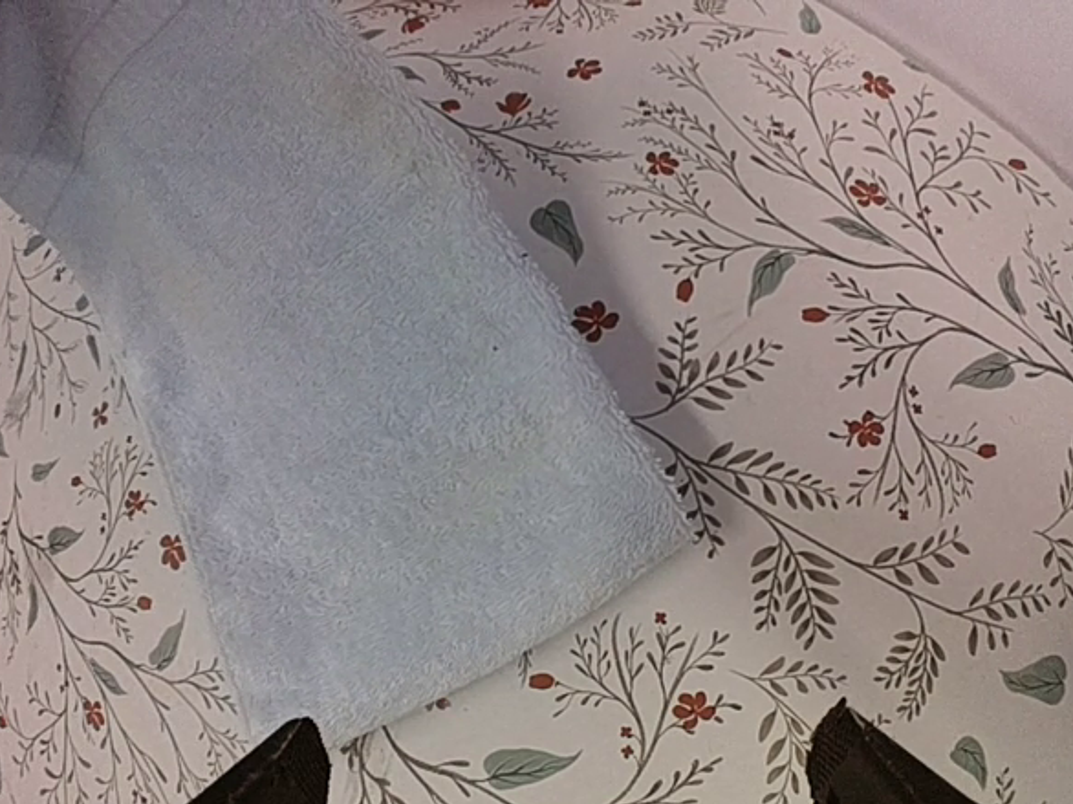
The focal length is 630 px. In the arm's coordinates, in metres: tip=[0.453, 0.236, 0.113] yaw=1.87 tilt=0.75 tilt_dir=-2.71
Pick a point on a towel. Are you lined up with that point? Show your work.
Towel: pixel (414, 480)
Spot straight below the gripper: (608, 689)
Offset right in the image ≈ -0.066 m
Offset up in the image ≈ 0.073 m
Image right, in the arm's axes = (cos(yaw), sin(yaw)) = (cos(1.87), sin(1.87)) = (-0.295, 0.956)
Image up, in the arm's axes = (-sin(yaw), cos(yaw)) = (-0.956, -0.295)
Move = offset right × image right + offset up × image up = -0.066 × (-0.295, 0.956) + 0.073 × (-0.956, -0.295) = (-0.050, -0.085) m
Target = tip + move = (0.453, 0.236) + (-0.050, -0.085) = (0.403, 0.151) m
Length of the move = √((-0.050)² + (-0.085)²) = 0.099 m
Lined up (within 0.02 m)? 0.099 ≥ 0.02, so no
